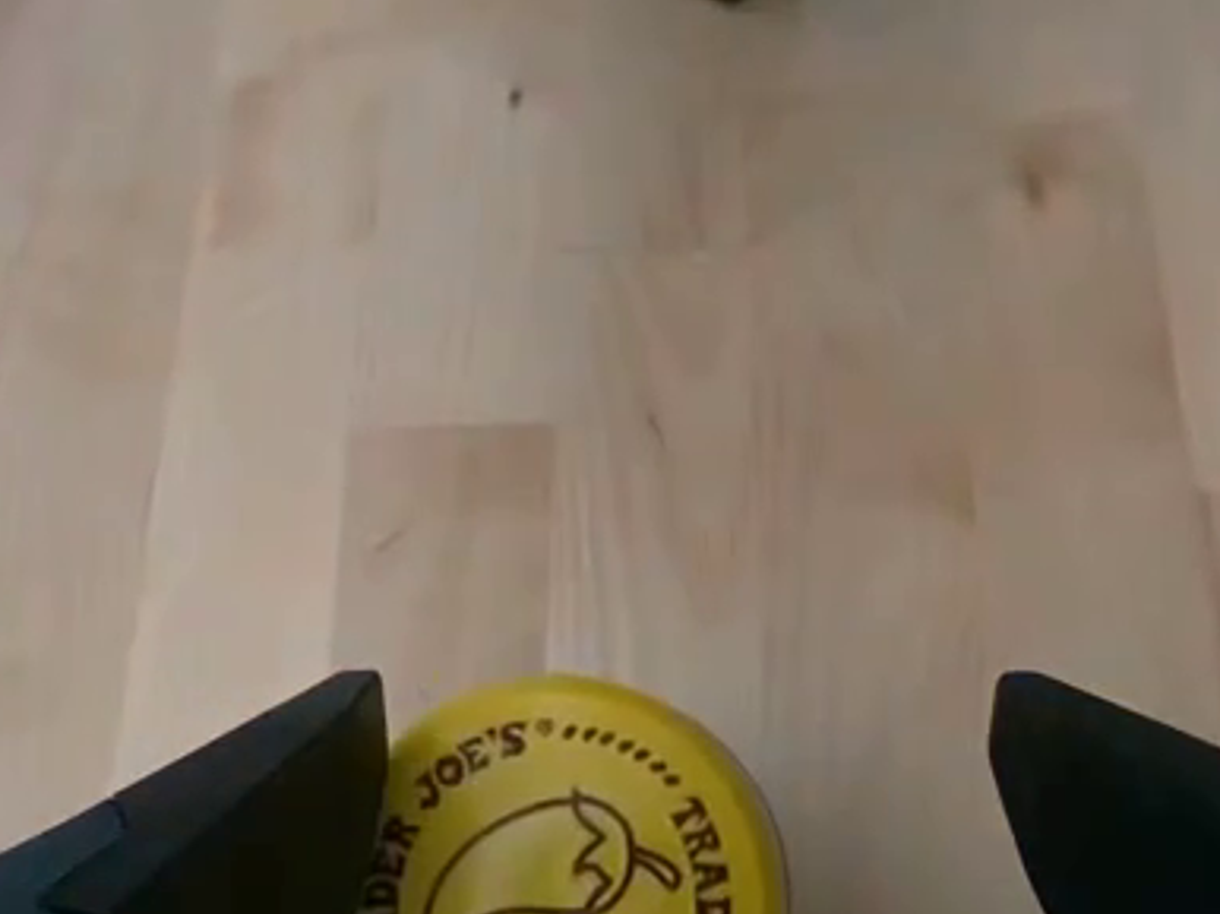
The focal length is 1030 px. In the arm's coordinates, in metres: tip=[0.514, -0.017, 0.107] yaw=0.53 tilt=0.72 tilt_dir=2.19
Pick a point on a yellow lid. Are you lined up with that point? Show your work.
Yellow lid: at (561, 896)
Going straight down, the gripper lands at: (687, 732)
Offset right in the image ≈ -0.012 m
Offset up in the image ≈ -0.017 m
Image right, in the arm's axes = (cos(yaw), sin(yaw)) = (cos(0.53), sin(0.53)) = (0.863, 0.506)
Image up, in the arm's axes = (-sin(yaw), cos(yaw)) = (-0.506, 0.863)
Move = offset right × image right + offset up × image up = -0.012 × (0.863, 0.506) + (-0.017) × (-0.506, 0.863) = (-0.002, -0.021) m
Target = tip + move = (0.514, -0.017) + (-0.002, -0.021) = (0.512, -0.038) m
Length of the move = √((-0.002)² + (-0.021)²) = 0.021 m
Lined up (within 0.02 m)? 0.021 ≥ 0.02, so no
